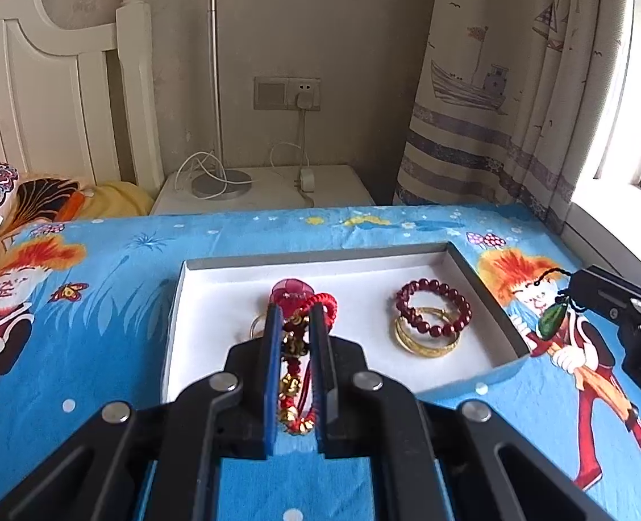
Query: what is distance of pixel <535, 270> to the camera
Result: About 405 millimetres from the camera.
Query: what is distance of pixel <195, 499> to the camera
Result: About 43 millimetres from the camera.
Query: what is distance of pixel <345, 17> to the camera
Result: About 734 millimetres from the camera.
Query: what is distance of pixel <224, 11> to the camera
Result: About 671 millimetres from the camera.
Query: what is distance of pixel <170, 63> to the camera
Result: About 722 millimetres from the camera.
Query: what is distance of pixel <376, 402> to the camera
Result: About 70 millimetres from the camera.
